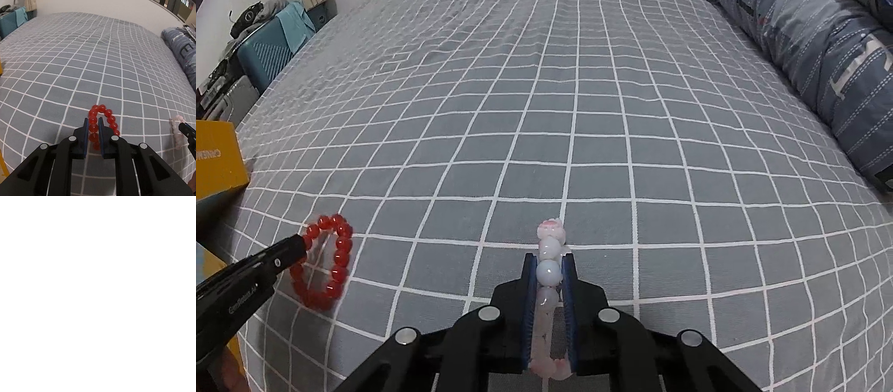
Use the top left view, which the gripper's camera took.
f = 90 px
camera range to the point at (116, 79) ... 9 inches
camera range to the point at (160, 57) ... 18 inches
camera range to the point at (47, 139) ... 5 inches
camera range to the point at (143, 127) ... 6 inches
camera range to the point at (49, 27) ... 17 inches
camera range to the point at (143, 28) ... 25 inches
